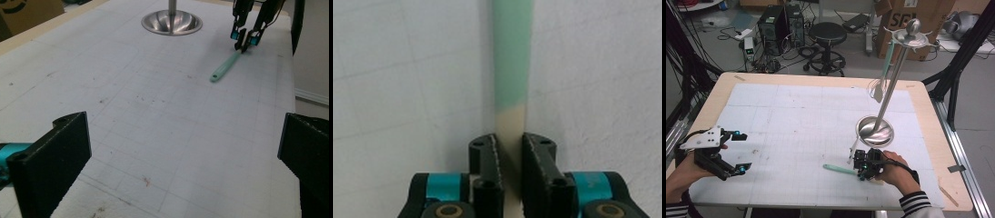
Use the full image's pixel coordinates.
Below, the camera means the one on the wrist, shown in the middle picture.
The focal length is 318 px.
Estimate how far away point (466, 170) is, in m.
0.109
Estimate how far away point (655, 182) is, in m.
0.109
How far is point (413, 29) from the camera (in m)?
0.102
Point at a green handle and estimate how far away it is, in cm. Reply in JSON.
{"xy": [512, 41], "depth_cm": 10.0}
